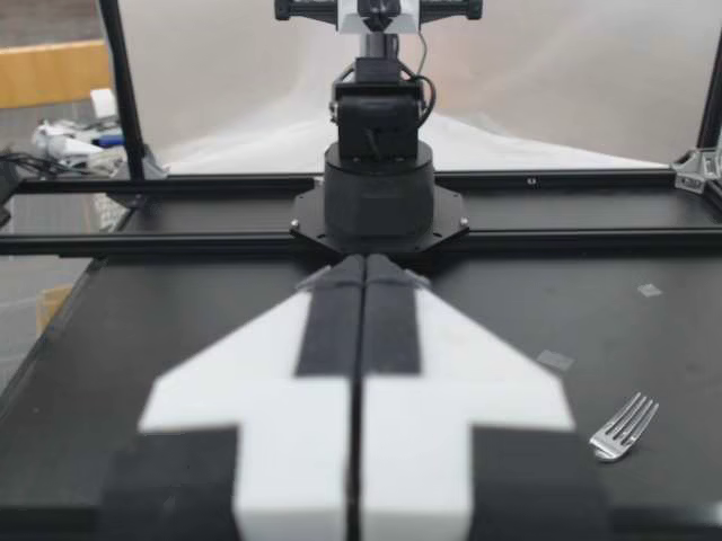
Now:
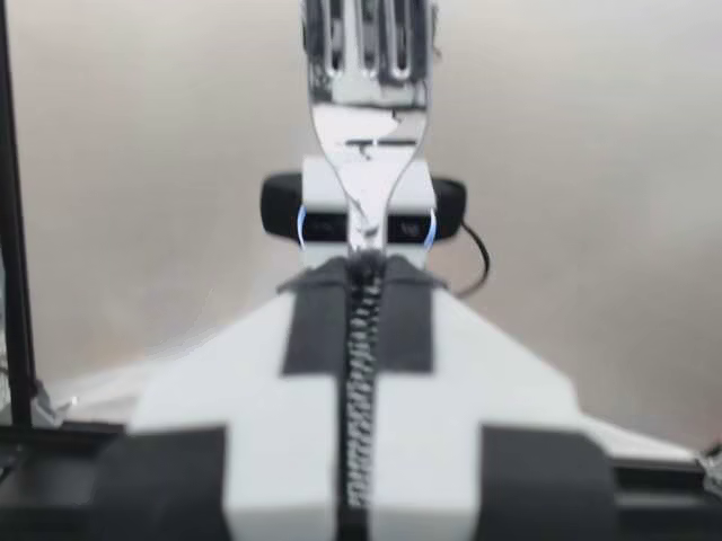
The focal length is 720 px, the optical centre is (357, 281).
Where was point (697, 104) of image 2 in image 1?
out of view
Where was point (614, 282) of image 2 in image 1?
[599, 26]
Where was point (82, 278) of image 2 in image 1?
[167, 61]
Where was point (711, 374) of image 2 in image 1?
[682, 96]
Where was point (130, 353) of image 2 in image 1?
[210, 123]
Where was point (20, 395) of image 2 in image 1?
[134, 155]
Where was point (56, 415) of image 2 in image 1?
[162, 171]
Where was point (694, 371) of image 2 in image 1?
[668, 95]
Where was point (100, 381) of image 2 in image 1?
[190, 148]
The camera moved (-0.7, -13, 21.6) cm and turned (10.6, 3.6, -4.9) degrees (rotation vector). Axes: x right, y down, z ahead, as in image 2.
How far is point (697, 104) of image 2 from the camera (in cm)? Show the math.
Match in image 1: out of view, so can't triangulate
Depth ~ 71.2 cm
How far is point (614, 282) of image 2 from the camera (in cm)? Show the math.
Match in image 1: (599, 26)
Lens distortion: small
With the camera's turn undone = (599, 26) rotated by (-10.6, -3.6, 4.9) degrees = (554, 189)
Disparity in y = 189 - 282 = -93 px
Pixels from centre = 189 - 281 = -92 px
Depth = (focal length * move down - pixels from centre * move ahead) / disparity = (720 * (-13) - (-92) * 21.6) / (-93) = (-9360 - (-1987.2)) / (-93) = -7372.8 / (-93) = 79.3 cm
